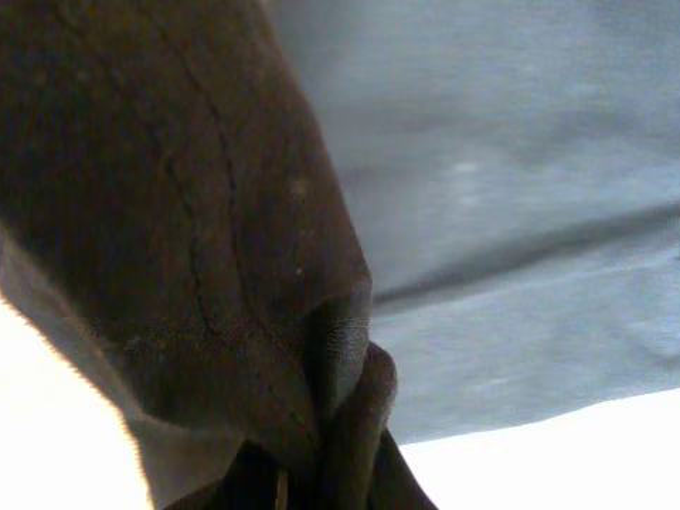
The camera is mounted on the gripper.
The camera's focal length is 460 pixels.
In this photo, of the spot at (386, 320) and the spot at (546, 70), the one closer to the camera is the spot at (546, 70).
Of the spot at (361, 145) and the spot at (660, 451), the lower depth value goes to the spot at (361, 145).
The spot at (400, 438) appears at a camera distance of 24 cm.
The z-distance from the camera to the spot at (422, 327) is 20 cm.
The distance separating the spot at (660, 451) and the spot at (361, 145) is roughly 26 cm.
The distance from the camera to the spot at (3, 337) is 18 cm.
